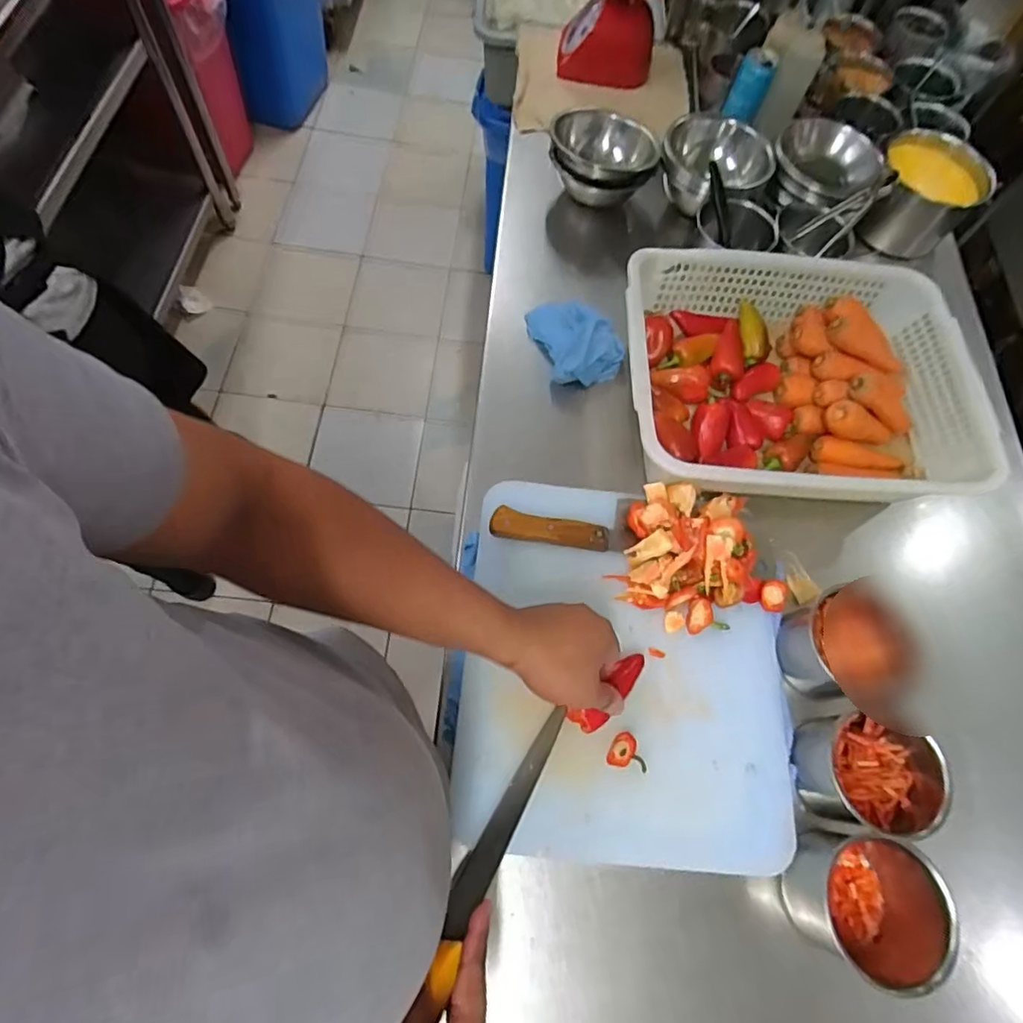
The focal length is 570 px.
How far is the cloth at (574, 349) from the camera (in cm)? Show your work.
Opposite edges: (531, 340), (622, 340)
True size ≈ 12.7 cm
Size in pixels = 622 - 531 = 91 px
Depth = focal length * true size / size in pixels = 570 * 12.7 / 91 = 79.5 cm
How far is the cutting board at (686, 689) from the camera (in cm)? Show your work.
Opposite edges: (617, 493), (619, 866)
True size ≈ 40.4 cm
Size in pixels = sqrt((619 - 617)^2 + (866 - 493)^2) = 373 px
Depth = focal length * true size / size in pixels = 570 * 40.4 / 373 = 61.7 cm
